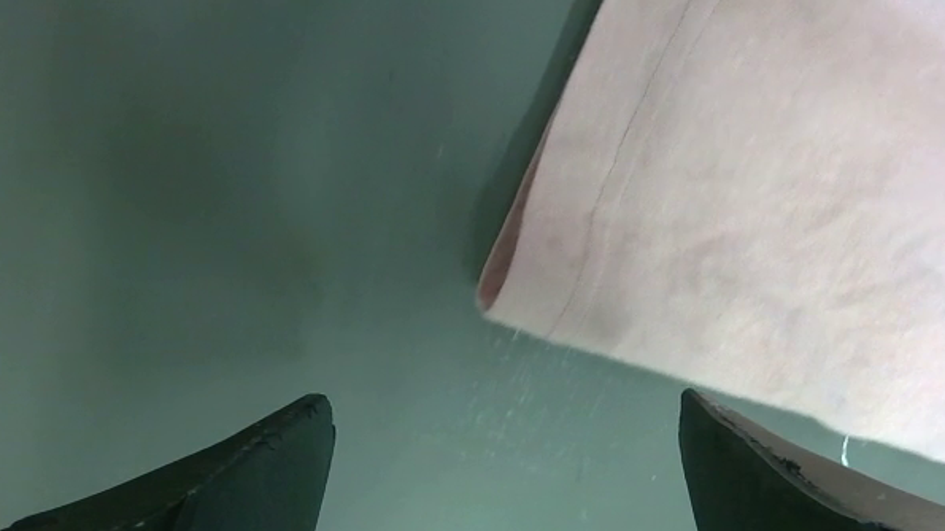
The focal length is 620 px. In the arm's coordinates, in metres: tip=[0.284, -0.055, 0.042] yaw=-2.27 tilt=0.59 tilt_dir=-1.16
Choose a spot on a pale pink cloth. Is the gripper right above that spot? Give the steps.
Pale pink cloth: pixel (756, 209)
Where the gripper would land: (473, 361)
Offset right in the image ≈ 0.083 m
Offset up in the image ≈ 0.040 m
Image right, in the arm's axes = (cos(yaw), sin(yaw)) = (cos(-2.27), sin(-2.27)) = (-0.644, -0.765)
Image up, in the arm's axes = (-sin(yaw), cos(yaw)) = (0.765, -0.644)
Move = offset right · image right + offset up · image up = 0.083 · (-0.644, -0.765) + 0.040 · (0.765, -0.644) = (-0.023, -0.089) m
New position = tip + move = (0.284, -0.055) + (-0.023, -0.089) = (0.261, -0.144) m
Distance to move = √((-0.023)² + (-0.089)²) = 0.092 m
Lined up (within 0.02 m)? 0.092 ≥ 0.02, so no
